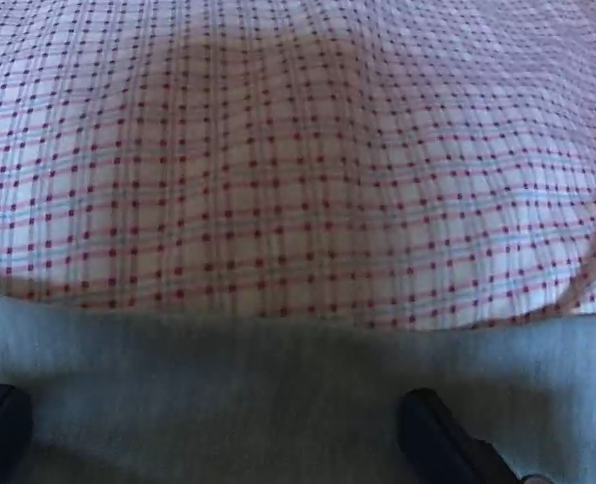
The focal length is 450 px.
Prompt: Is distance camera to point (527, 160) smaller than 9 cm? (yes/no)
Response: no

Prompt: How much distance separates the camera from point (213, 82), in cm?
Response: 12.3 cm

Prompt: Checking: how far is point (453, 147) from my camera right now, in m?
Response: 0.124 m

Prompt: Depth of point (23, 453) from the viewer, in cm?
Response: 7.2 cm

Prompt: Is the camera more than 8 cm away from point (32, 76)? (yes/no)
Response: yes

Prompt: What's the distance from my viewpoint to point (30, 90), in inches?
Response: 4.5 in

